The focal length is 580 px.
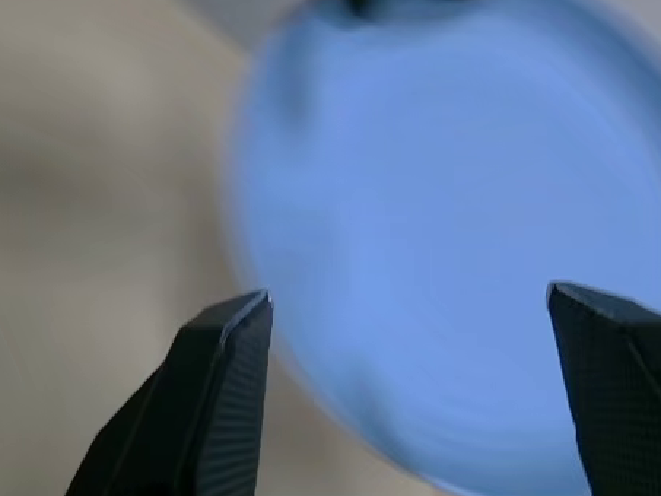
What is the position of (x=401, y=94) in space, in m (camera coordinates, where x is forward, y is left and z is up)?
(0.215, -0.027, 0.057)

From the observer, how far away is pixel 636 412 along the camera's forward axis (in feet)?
0.224

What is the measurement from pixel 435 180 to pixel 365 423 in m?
0.093

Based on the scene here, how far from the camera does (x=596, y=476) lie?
80 millimetres

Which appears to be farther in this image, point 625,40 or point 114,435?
point 625,40

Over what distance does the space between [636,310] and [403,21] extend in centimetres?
16.8

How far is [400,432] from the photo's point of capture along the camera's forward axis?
164 millimetres

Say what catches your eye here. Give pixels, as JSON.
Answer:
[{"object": "blue plate", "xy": [492, 235]}]

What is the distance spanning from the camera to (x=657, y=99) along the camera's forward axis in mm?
222

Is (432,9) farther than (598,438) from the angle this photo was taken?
Yes

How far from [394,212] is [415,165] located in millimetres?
21

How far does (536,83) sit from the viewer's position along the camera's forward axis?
0.225 metres

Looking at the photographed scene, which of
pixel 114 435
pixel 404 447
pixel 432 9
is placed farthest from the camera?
pixel 432 9

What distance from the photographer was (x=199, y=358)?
0.236 feet

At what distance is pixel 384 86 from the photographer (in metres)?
0.214

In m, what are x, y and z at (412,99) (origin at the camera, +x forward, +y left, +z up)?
(0.215, -0.031, 0.055)

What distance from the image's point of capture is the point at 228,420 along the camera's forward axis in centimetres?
7.1
